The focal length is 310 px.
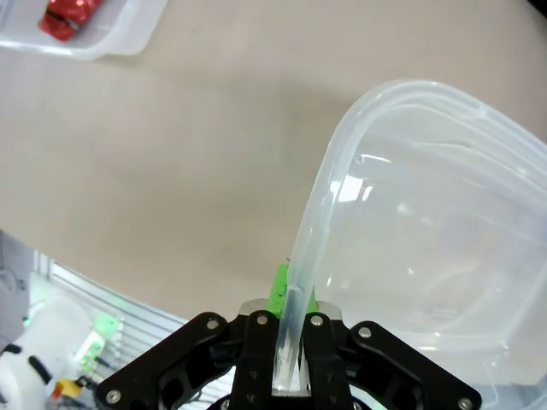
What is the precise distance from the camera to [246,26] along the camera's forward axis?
286 mm

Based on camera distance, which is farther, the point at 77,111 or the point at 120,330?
the point at 120,330

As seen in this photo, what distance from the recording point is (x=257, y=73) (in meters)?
0.30

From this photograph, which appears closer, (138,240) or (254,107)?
(254,107)

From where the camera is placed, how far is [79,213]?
1.124 ft

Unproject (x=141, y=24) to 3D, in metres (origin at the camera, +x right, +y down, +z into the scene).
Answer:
(-0.149, -0.209, 0.283)

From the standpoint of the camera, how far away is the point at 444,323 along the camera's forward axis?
30.1cm

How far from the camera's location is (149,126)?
315mm

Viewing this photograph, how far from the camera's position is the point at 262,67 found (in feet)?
0.97

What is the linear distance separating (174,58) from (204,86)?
1.91 inches

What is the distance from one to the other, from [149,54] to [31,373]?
20.39 inches

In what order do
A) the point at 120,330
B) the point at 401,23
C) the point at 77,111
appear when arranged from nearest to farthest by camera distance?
the point at 401,23 → the point at 77,111 → the point at 120,330

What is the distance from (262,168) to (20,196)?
351mm

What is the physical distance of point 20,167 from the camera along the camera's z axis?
0.33 meters

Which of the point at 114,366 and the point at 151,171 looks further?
the point at 114,366

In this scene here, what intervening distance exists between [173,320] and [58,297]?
26.4 centimetres

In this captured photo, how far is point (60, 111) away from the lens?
1.012ft

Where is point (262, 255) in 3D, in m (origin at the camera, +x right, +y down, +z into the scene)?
(-0.012, 0.053, 0.350)

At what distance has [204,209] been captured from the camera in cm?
33.8

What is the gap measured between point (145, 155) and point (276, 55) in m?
0.18

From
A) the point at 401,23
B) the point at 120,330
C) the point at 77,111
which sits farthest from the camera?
the point at 120,330

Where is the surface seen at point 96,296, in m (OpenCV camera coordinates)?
(-0.355, 0.175, 0.534)

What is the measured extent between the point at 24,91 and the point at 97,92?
0.442ft
